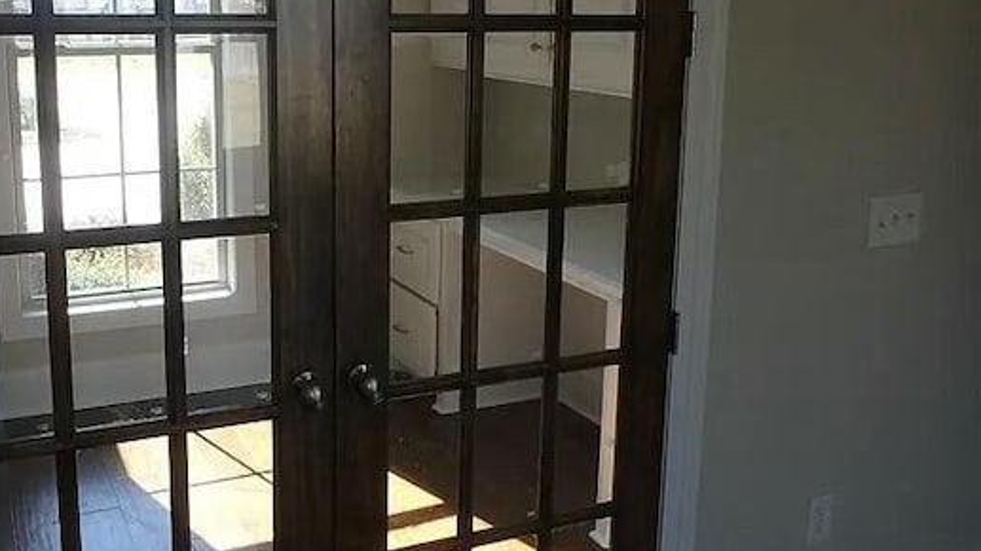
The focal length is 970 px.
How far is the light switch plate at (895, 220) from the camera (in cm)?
228.1
